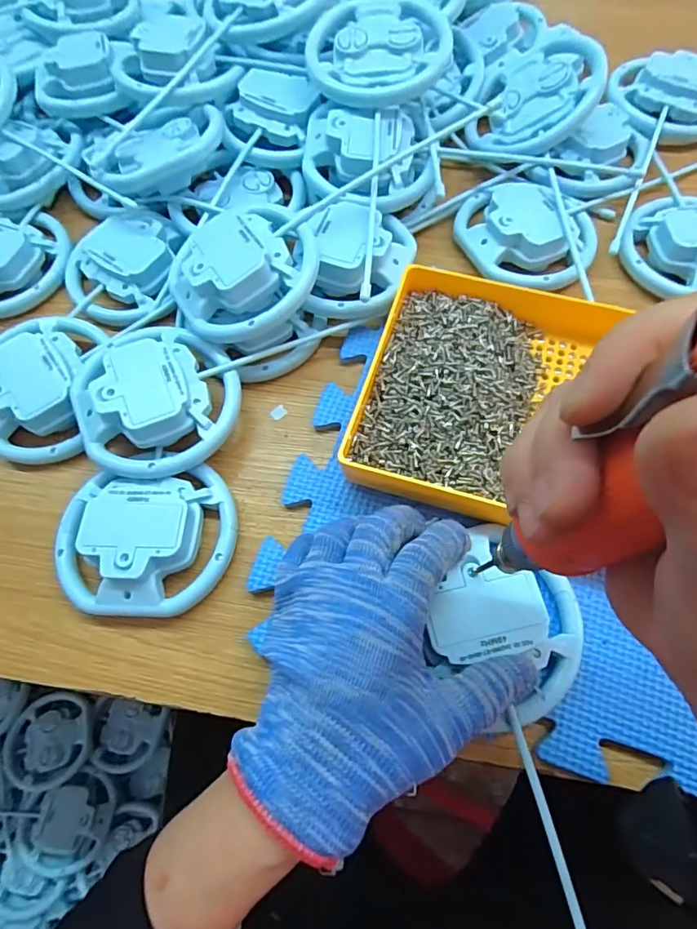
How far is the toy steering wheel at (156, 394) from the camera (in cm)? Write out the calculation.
Edge pixels: (71, 403), (241, 403)
Physical size ≈ 10.8 cm
Apparent size = 241 - 71 = 170 px
Focal length ≈ 500 px
Depth = focal length · physical size / apparent size = 500 · 10.8 / 170 = 31.8 cm
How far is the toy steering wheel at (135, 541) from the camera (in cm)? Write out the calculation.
Edge pixels: (55, 539), (237, 539)
Physical size ≈ 10.7 cm
Apparent size = 237 - 55 = 182 px
Depth = focal length · physical size / apparent size = 500 · 10.7 / 182 = 29.4 cm
